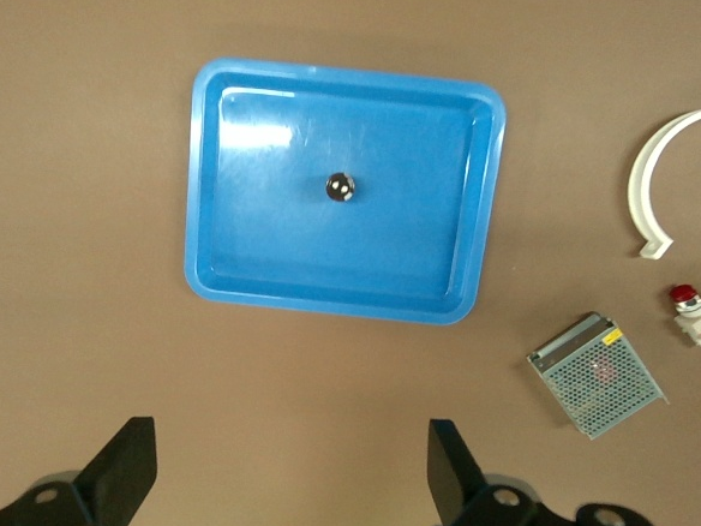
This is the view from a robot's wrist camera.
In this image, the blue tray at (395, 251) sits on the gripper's right.
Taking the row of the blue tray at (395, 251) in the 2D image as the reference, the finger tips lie below it.
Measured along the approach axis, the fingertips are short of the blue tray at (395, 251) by 39.1 cm.
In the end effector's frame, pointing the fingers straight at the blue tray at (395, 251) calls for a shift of 9.8 cm to the right and 4.8 cm up.
